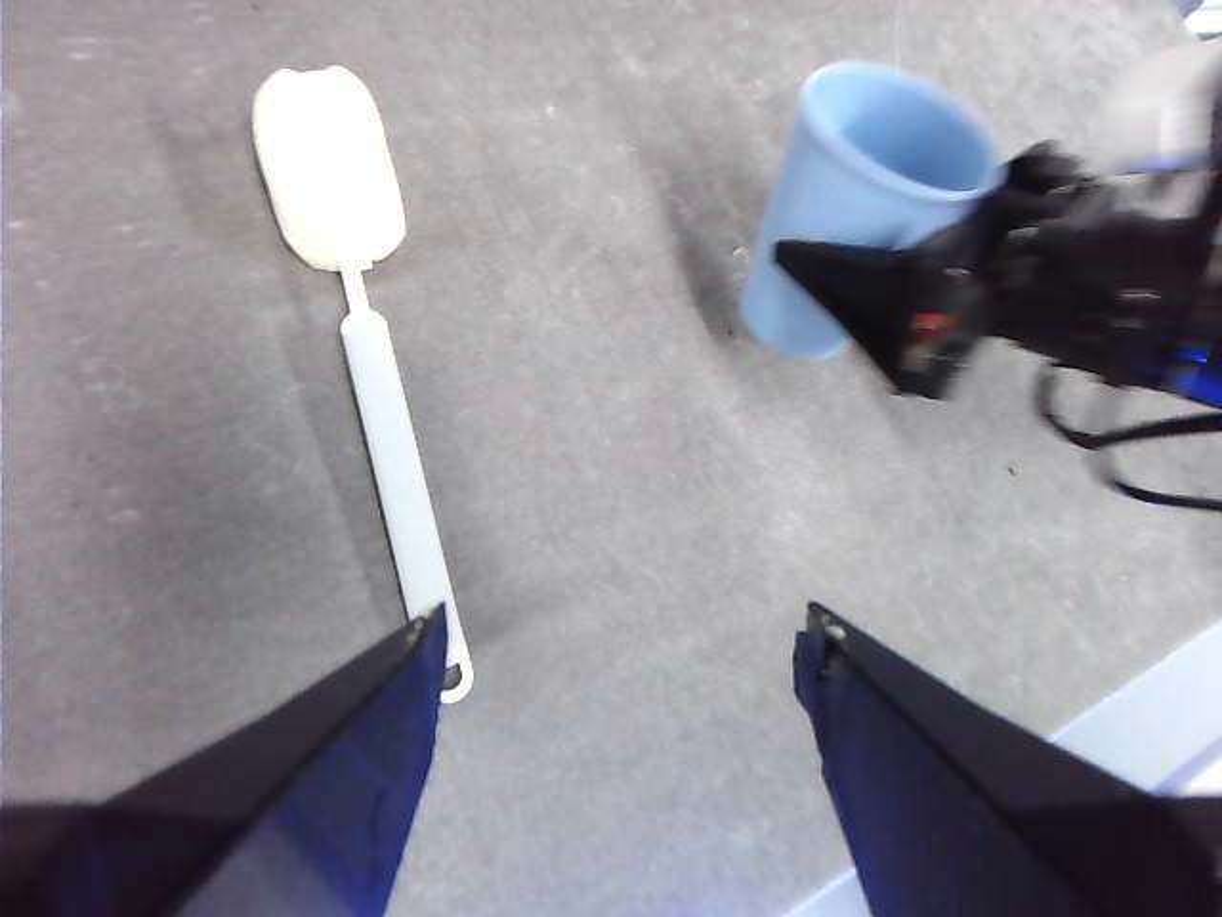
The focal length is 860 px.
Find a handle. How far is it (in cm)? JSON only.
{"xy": [426, 587], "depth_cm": 34.1}
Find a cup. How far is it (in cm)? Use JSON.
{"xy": [842, 182], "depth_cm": 34.2}
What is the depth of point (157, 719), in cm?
30.2
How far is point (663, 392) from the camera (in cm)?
44.0
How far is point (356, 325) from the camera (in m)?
0.37
